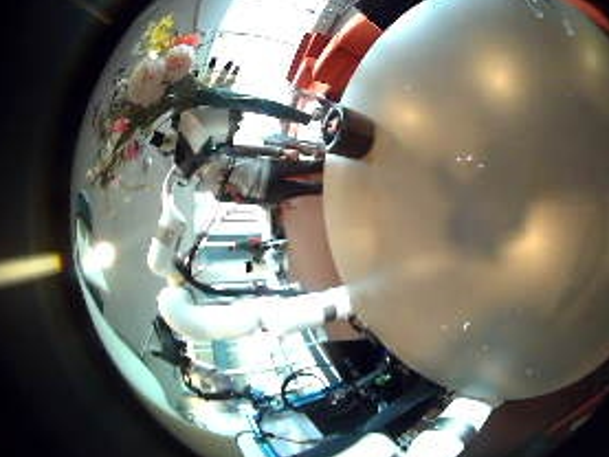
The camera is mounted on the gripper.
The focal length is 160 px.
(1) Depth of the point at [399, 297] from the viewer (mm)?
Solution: Roughly 279 mm.
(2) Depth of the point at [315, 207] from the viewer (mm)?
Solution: Roughly 2888 mm.
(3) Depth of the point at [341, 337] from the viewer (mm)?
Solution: Roughly 2366 mm.
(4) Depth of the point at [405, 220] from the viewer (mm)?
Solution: Roughly 253 mm.
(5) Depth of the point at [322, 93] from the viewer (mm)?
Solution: Roughly 1549 mm.
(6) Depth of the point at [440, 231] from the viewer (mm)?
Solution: Roughly 187 mm.
